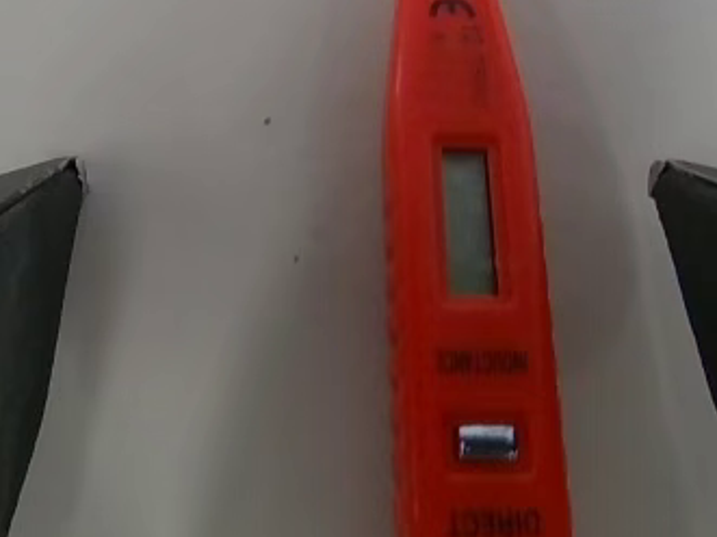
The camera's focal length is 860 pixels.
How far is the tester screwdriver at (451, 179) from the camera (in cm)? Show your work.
Real size ≈ 1.6 cm
Opposite edges: (386, 182), (535, 177)
Size in the image = sqrt((535 - 386)^2 + (182 - 177)^2) = 149 px
Distance = focal length * real size / size in the image = 860 * 1.6 / 149 = 9.2 cm
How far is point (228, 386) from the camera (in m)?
0.10
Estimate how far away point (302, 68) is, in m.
0.11
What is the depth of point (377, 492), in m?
0.09
